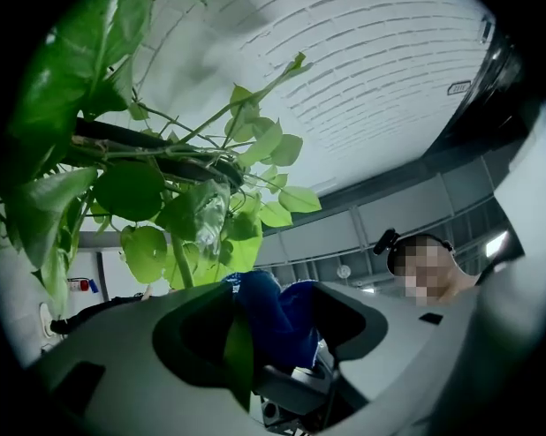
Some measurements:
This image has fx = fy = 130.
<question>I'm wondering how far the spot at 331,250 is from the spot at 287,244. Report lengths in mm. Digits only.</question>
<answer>753</answer>
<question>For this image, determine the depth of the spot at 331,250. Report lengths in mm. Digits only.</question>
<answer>1856</answer>
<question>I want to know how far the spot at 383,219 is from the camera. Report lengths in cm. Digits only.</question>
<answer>147.5</answer>
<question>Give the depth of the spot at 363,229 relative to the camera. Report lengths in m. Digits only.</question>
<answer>1.616</answer>
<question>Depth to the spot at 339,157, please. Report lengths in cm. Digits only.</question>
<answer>104.8</answer>
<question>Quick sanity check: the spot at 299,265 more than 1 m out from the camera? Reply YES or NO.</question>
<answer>YES.</answer>
